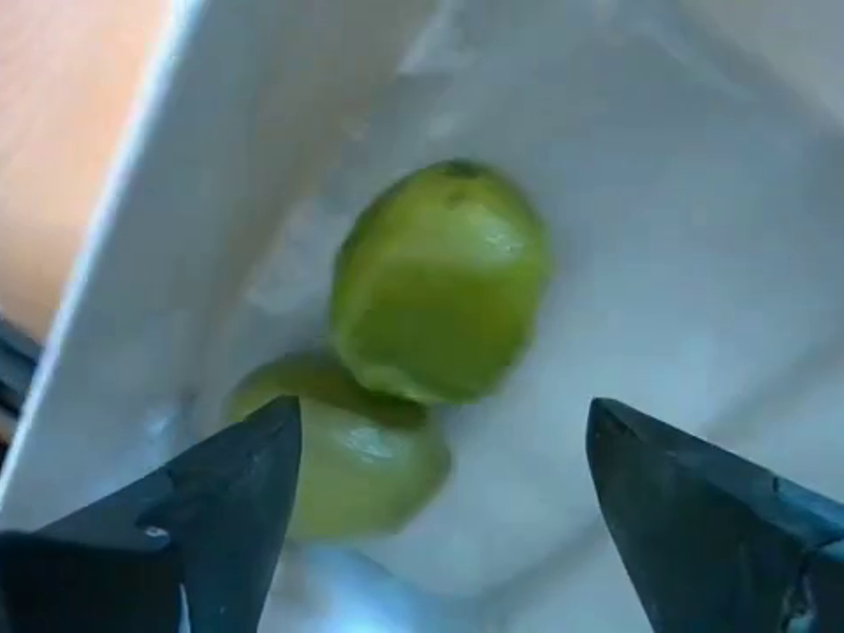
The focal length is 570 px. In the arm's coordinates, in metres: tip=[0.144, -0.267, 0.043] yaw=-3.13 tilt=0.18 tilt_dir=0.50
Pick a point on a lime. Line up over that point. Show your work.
Lime: pixel (445, 255)
Going straight down, the gripper lands at: (435, 351)
Error right in the picture ≈ 0.001 m
Error up in the picture ≈ 0.024 m
Picture right, in the arm's axes = (cos(yaw), sin(yaw)) = (cos(-3.13), sin(-3.13)) = (-1.000, -0.012)
Picture up, in the arm's axes = (-sin(yaw), cos(yaw)) = (0.012, -1.000)
Move = error right * picture right + error up * picture up = 0.001 * (-1.000, -0.012) + 0.024 * (0.012, -1.000) = (-0.001, -0.024) m
New position = tip + move = (0.144, -0.267) + (-0.001, -0.024) = (0.143, -0.291) m
Length of the move = sqrt((-0.001)^2 + (-0.024)^2) = 0.024 m
Lined up before moving (within 0.02 m)? 0.024 >= 0.02, so no
